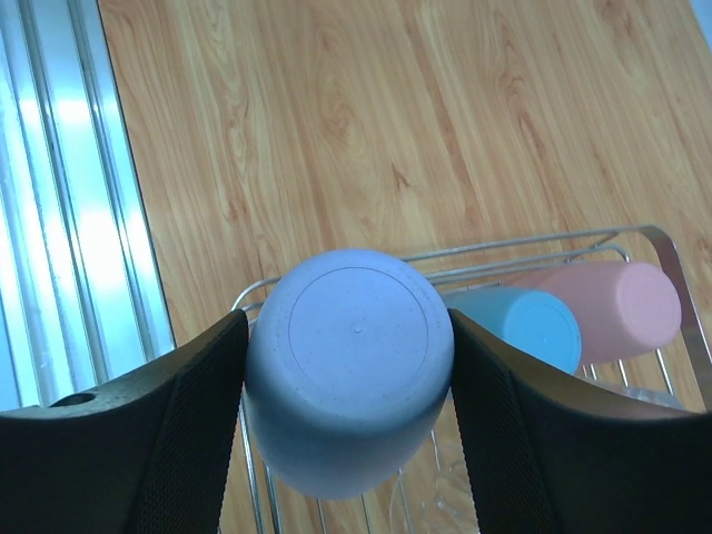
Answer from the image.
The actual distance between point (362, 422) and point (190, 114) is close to 0.296 m.
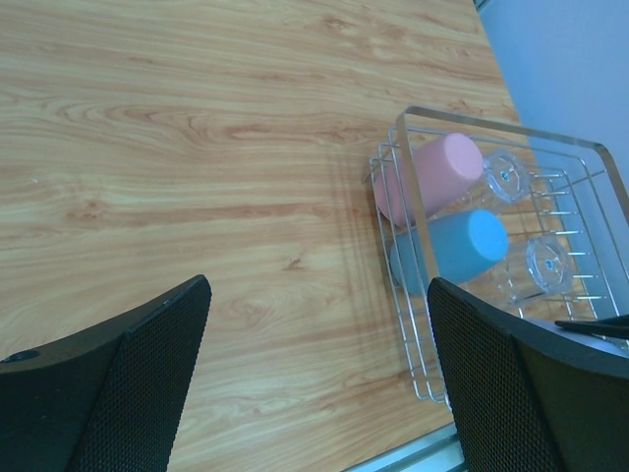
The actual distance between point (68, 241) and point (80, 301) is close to 0.052 m.
